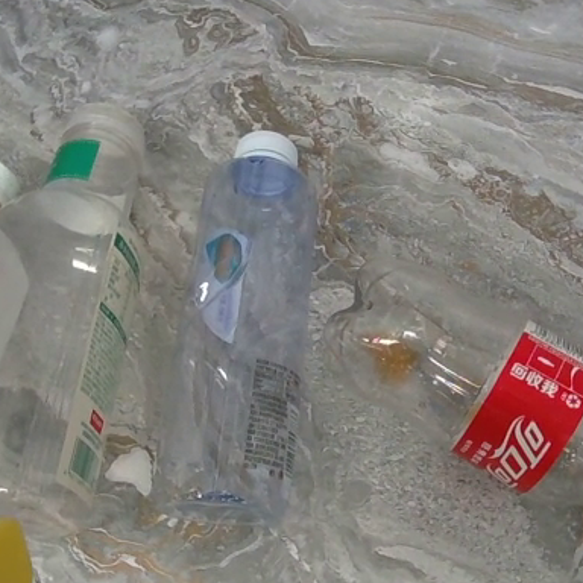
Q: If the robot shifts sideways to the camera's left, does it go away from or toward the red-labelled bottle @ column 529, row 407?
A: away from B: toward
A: A: away from
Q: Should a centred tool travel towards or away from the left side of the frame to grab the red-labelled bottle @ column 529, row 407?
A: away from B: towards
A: A: away from
